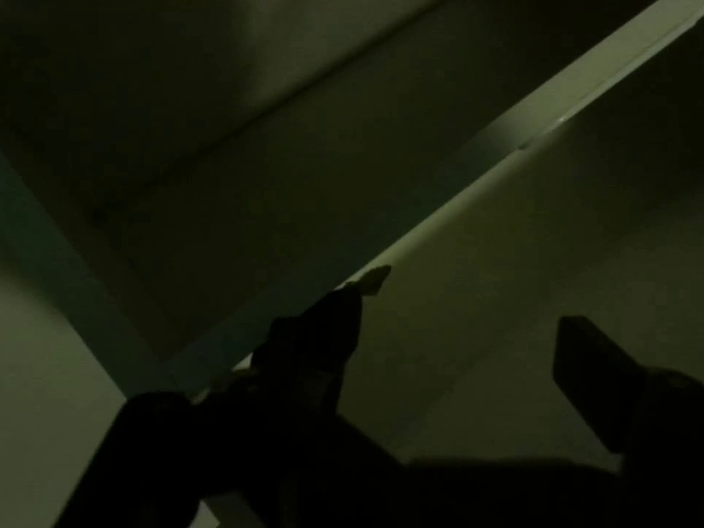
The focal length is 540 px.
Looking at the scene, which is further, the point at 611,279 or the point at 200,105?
the point at 611,279

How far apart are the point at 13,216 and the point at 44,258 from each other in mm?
15

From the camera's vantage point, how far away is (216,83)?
0.437 m

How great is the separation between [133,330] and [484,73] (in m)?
0.604

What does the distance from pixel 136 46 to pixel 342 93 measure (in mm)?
319

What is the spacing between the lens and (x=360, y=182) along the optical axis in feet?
1.940

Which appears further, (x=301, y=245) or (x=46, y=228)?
(x=301, y=245)

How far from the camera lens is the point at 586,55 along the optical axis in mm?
215

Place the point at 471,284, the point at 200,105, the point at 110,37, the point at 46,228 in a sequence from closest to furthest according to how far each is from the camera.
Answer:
the point at 46,228 < the point at 110,37 < the point at 200,105 < the point at 471,284

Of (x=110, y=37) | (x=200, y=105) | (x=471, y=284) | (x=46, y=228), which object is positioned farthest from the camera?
(x=471, y=284)

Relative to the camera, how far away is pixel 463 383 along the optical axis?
1.919ft

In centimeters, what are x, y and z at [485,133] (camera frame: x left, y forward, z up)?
(-4.8, 19.7, 4.7)

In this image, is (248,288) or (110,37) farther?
(248,288)

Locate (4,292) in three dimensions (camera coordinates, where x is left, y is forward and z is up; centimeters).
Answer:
(30.8, 46.4, -2.6)

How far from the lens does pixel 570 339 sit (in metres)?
0.156

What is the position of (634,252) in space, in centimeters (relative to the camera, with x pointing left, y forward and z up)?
(-32.7, 63.9, 1.3)

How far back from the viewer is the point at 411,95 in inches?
24.75

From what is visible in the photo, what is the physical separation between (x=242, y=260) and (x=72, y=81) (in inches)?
10.42

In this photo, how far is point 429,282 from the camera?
603 millimetres

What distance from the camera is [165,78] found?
0.375 meters

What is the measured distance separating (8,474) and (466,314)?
1.572ft

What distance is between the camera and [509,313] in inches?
24.07

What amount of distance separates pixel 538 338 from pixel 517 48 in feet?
1.162
